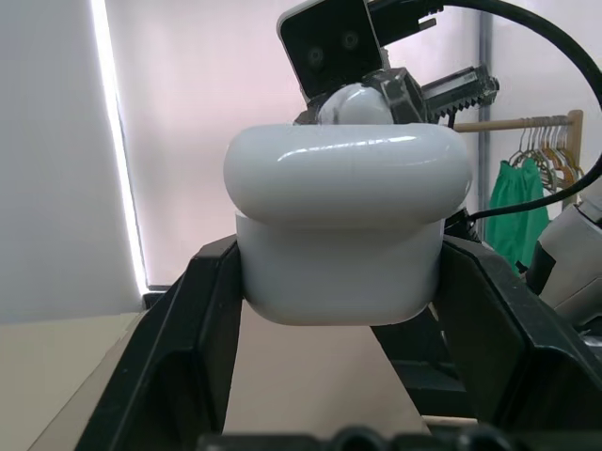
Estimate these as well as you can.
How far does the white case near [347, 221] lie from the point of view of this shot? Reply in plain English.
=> Close to 77 mm.
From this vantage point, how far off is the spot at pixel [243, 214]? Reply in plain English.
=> I'd say 86 mm.
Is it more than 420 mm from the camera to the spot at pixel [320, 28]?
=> no
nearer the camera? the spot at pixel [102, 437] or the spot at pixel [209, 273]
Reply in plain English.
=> The spot at pixel [102, 437] is closer.
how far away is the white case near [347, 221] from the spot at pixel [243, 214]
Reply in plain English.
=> Roughly 25 mm.
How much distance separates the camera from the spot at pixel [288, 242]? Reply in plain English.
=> Looks like 84 mm.
